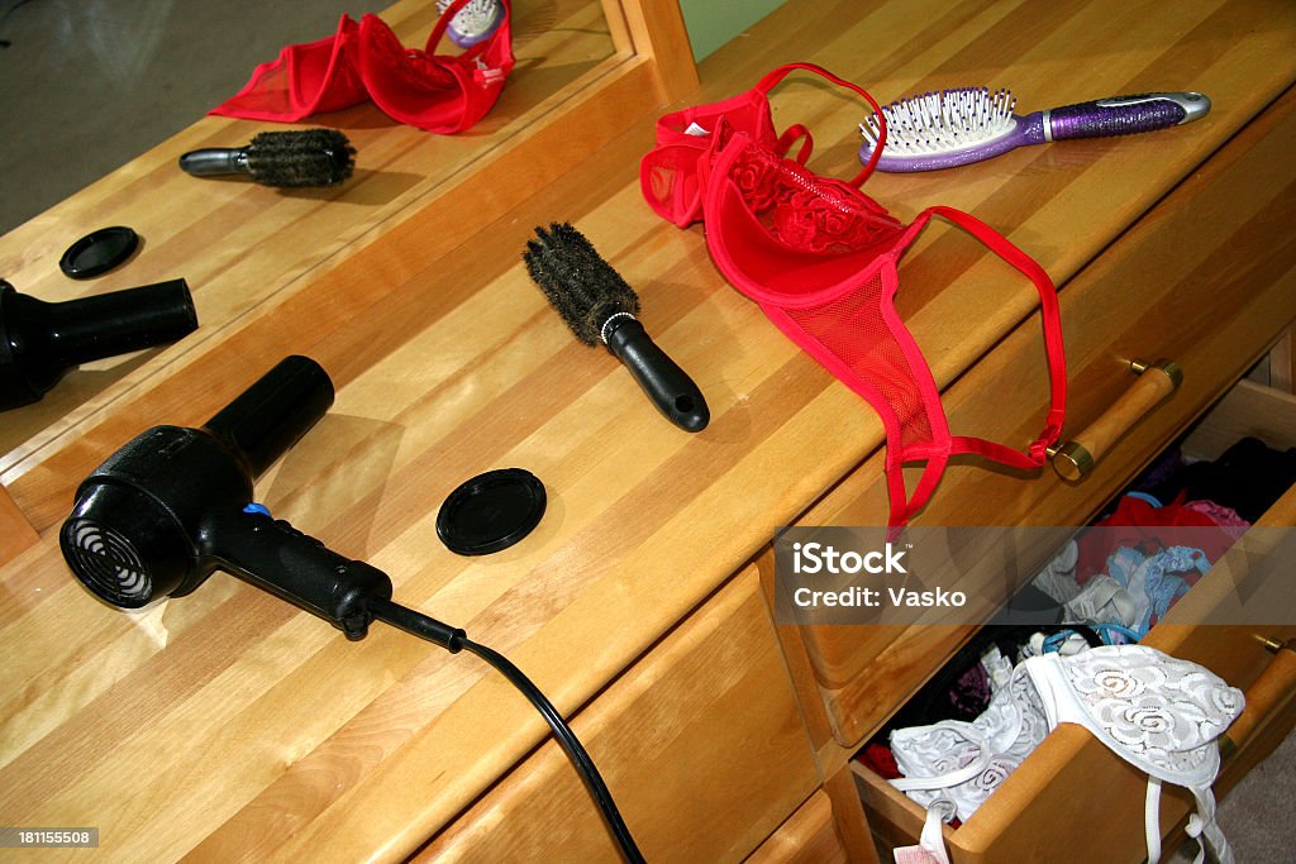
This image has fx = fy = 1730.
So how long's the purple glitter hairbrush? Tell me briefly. That's around 9.2 in.
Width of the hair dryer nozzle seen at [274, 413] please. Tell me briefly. roughly 1.8 in
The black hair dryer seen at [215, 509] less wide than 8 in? Yes
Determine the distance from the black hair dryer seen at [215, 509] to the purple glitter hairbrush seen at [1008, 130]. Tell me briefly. Around 22.6 in, point to point.
